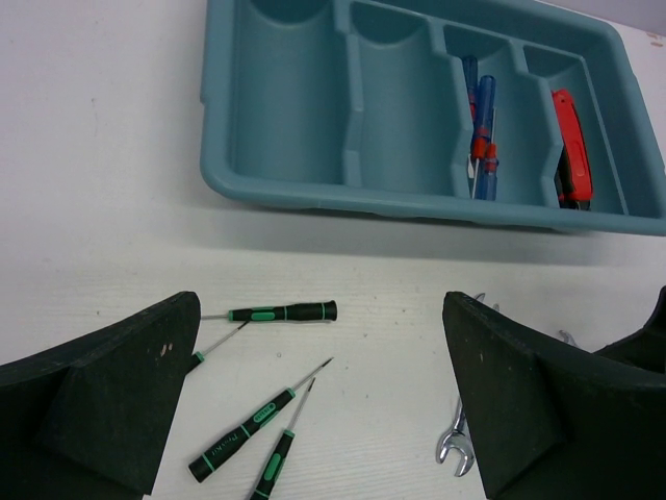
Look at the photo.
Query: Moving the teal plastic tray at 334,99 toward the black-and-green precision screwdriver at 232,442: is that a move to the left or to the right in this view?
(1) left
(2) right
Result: (1)
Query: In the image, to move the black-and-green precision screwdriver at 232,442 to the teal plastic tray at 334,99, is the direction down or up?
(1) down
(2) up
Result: (2)
